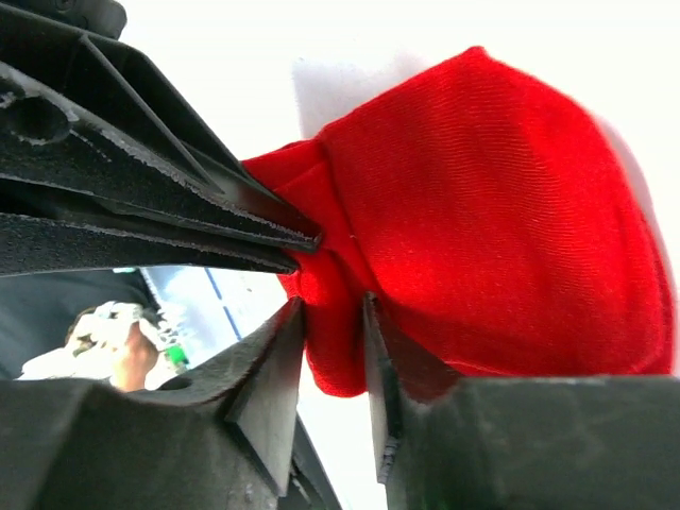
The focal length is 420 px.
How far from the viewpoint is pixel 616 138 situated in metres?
0.08

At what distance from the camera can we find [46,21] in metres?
0.09

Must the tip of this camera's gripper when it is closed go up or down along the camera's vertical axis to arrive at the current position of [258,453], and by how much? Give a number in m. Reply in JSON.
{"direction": "down", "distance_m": 0.018}

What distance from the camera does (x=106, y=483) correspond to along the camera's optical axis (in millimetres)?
36

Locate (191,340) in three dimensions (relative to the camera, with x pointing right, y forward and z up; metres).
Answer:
(-0.242, 0.643, -0.136)

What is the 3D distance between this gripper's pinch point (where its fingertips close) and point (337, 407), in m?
0.13

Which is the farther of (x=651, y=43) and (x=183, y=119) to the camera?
(x=183, y=119)

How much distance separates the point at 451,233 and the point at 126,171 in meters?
0.08

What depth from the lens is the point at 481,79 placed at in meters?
0.09

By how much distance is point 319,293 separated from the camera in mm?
134

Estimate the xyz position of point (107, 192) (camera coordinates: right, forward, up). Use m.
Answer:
(-0.048, 0.083, 0.012)

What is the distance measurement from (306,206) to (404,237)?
0.03 meters

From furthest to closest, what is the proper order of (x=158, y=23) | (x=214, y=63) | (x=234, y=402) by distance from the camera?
1. (x=158, y=23)
2. (x=214, y=63)
3. (x=234, y=402)

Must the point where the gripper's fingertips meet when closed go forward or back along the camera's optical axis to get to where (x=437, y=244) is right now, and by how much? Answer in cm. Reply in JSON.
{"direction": "back", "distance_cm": 3.4}

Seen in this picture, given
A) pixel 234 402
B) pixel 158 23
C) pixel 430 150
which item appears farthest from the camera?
pixel 158 23

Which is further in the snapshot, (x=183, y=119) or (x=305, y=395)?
(x=305, y=395)

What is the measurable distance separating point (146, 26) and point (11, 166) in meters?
0.21

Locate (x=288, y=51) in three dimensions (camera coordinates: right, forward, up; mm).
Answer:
(-21, 142, 69)

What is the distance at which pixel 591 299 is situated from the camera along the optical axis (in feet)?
0.28

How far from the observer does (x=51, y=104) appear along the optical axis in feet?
0.23

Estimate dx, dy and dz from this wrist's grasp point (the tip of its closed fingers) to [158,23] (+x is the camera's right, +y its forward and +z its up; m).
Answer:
(-0.096, 0.071, 0.141)

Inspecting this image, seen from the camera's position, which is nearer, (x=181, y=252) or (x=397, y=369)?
(x=397, y=369)

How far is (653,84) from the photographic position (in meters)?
0.07

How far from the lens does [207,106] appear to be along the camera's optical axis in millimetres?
216

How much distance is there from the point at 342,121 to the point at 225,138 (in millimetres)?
113

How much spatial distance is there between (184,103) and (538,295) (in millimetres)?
113

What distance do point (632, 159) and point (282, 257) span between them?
0.09 meters
